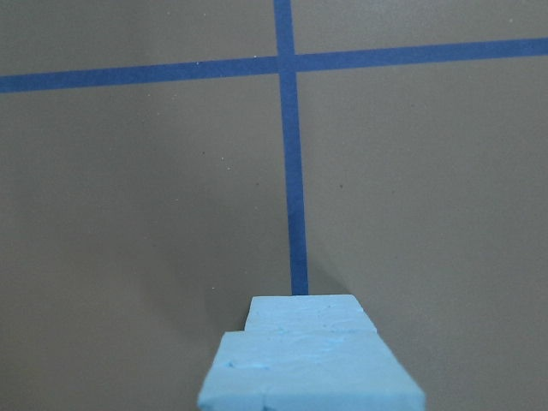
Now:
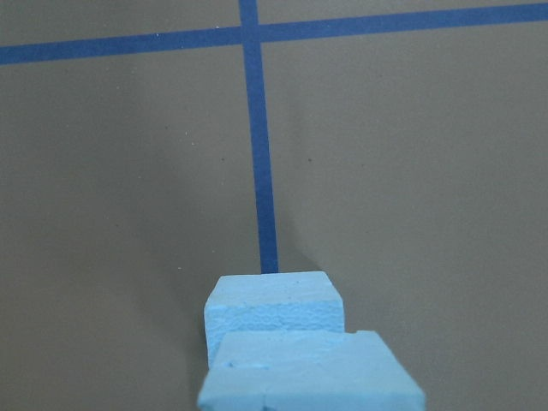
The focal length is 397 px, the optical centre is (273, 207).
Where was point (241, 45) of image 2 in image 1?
[277, 74]
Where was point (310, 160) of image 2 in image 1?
[342, 186]
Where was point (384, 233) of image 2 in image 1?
[412, 259]
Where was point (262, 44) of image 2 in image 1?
[297, 73]
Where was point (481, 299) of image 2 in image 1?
[507, 325]
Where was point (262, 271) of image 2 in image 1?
[292, 292]
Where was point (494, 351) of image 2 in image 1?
[519, 377]
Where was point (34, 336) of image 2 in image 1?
[73, 349]
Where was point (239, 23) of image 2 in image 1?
[276, 53]
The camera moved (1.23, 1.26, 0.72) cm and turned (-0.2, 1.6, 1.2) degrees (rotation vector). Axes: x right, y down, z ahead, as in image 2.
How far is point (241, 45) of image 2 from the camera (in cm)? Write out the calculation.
Same point in image 1: (277, 74)
Lens distortion: small
Without the rotation = (277, 74) rotated by (0.2, -1.6, -1.2) degrees = (263, 72)
Disparity in y = 72 - 45 = 27 px
Pixels from centre = 72 - 207 = -135 px
Depth = (focal length * move down - pixels from centre * move ahead) / disparity = (397 * 1.26 - (-135) * 0.72) / 27 = (500.22 - (-97.2)) / 27 = 597.42 / 27 = 22.1 cm
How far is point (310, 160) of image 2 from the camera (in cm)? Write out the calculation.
Same point in image 1: (342, 186)
Lens distortion: small
Without the rotation = (342, 186) rotated by (0.2, -1.6, -1.2) degrees = (330, 183)
Disparity in y = 183 - 160 = 23 px
Pixels from centre = 183 - 207 = -24 px
Depth = (focal length * move down - pixels from centre * move ahead) / disparity = (397 * 1.26 - (-24) * 0.72) / 23 = (500.22 - (-17.28)) / 23 = 517.5 / 23 = 22.5 cm
